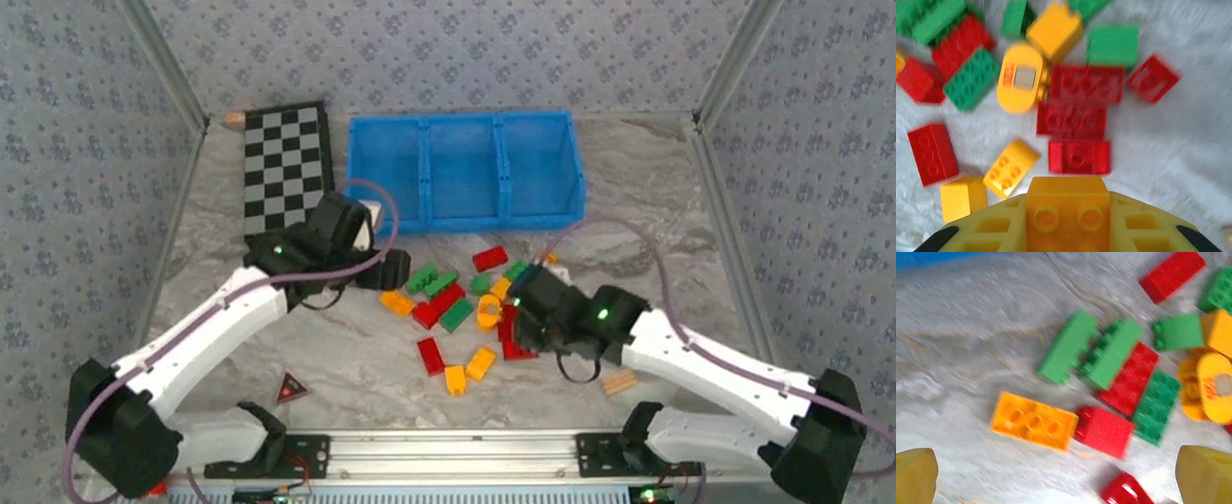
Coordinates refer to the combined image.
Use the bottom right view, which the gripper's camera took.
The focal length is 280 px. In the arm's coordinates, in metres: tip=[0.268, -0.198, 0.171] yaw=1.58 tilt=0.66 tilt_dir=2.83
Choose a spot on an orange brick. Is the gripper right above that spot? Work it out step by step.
Orange brick: pixel (1032, 421)
Where the gripper would land: (1014, 429)
Gap right in the picture: about 0.015 m
Gap up in the picture: about 0.006 m
Picture right, in the arm's axes = (cos(yaw), sin(yaw)) = (cos(1.58), sin(1.58)) = (-0.009, 1.000)
Picture up, in the arm's axes = (-sin(yaw), cos(yaw)) = (-1.000, -0.009)
Move = gap right * picture right + gap up * picture up = 0.015 * (-0.009, 1.000) + 0.006 * (-1.000, -0.009) = (-0.006, 0.015) m
Goal = tip + move = (0.268, -0.198) + (-0.006, 0.015) = (0.262, -0.183) m
Length of the move = sqrt((-0.006)^2 + 0.015^2) = 0.016 m
Lined up (within 0.02 m)? 0.016 < 0.02, so yes
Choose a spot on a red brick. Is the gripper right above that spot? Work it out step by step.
Red brick: pixel (1104, 431)
Where the gripper would land: (1014, 429)
Gap right in the picture: about 0.071 m
Gap up in the picture: about -0.002 m
Picture right, in the arm's axes = (cos(yaw), sin(yaw)) = (cos(1.58), sin(1.58)) = (-0.009, 1.000)
Picture up, in the arm's axes = (-sin(yaw), cos(yaw)) = (-1.000, -0.009)
Move = gap right * picture right + gap up * picture up = 0.071 * (-0.009, 1.000) + (-0.002) * (-1.000, -0.009) = (0.001, 0.071) m
Goal = tip + move = (0.268, -0.198) + (0.001, 0.071) = (0.269, -0.127) m
Length of the move = sqrt(0.001^2 + 0.071^2) = 0.071 m
Lined up (within 0.02 m)? 0.071 >= 0.02, so no
